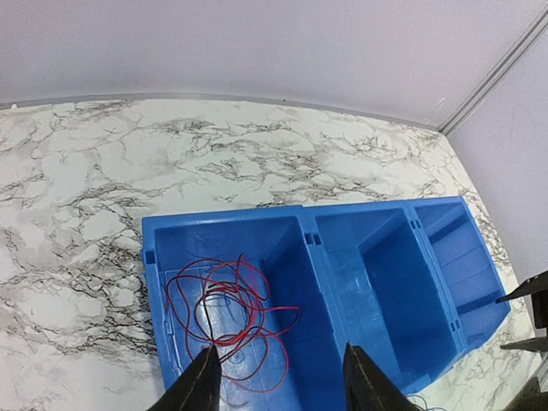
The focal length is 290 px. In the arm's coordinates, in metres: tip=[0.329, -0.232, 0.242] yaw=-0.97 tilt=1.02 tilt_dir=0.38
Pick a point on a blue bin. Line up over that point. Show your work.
Blue bin: at (395, 278)
Spot straight below the gripper: (212, 365)
Gap right in the picture ≈ 0.223 m
Gap up in the picture ≈ 0.106 m
Picture right, in the arm's axes = (cos(yaw), sin(yaw)) = (cos(-0.97), sin(-0.97)) = (0.565, -0.825)
Picture up, in the arm's axes = (-sin(yaw), cos(yaw)) = (0.825, 0.565)
Move = gap right × picture right + gap up × picture up = 0.223 × (0.565, -0.825) + 0.106 × (0.825, 0.565) = (0.213, -0.124) m
New position = tip + move = (0.329, -0.232) + (0.213, -0.124) = (0.542, -0.356) m
Length of the move = √(0.213² + (-0.124)²) = 0.246 m
Lined up before moving (within 0.02 m)? 0.246 ≥ 0.02, so no
